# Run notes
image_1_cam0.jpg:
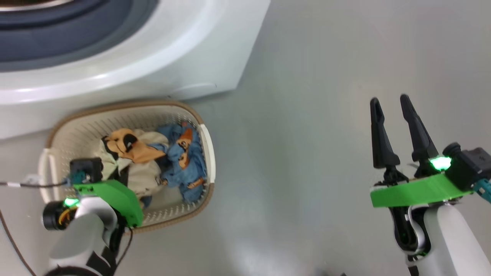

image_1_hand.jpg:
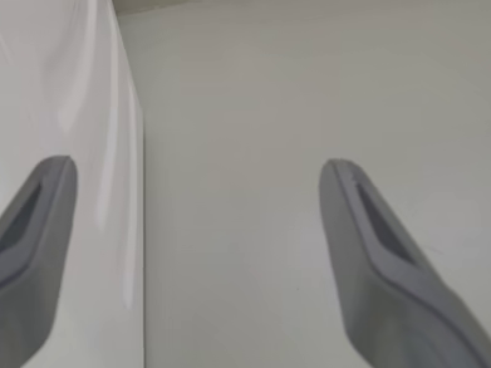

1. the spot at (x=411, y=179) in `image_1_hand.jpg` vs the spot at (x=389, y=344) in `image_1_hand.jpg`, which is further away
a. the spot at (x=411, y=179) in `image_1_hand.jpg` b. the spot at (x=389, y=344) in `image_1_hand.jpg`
a. the spot at (x=411, y=179) in `image_1_hand.jpg`
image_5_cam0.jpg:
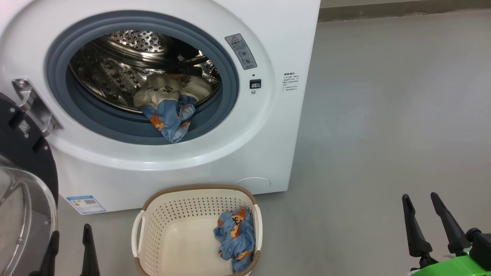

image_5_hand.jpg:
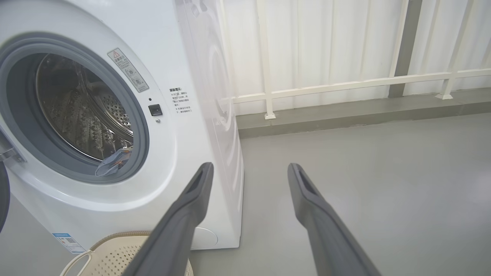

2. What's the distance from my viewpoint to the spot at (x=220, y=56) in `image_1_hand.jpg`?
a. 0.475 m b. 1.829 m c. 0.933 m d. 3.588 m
c. 0.933 m
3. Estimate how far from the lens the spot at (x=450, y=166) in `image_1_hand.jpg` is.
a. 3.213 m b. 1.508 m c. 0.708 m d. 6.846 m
c. 0.708 m
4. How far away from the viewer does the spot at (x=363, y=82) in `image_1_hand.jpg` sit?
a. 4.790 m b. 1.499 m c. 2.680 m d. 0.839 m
d. 0.839 m
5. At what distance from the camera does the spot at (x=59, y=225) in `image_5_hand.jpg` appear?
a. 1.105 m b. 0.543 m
b. 0.543 m
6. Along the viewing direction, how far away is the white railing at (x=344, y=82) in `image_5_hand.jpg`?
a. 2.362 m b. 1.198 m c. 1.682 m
b. 1.198 m
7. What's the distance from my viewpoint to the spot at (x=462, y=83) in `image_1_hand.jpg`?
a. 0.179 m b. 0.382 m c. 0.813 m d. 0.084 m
c. 0.813 m
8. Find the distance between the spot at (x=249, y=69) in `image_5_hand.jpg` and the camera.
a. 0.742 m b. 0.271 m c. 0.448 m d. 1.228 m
d. 1.228 m
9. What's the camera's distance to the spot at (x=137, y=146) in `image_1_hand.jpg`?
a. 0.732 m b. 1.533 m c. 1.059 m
a. 0.732 m
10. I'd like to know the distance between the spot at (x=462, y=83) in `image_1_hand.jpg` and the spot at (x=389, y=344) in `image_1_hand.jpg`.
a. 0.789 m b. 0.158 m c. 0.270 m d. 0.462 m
a. 0.789 m
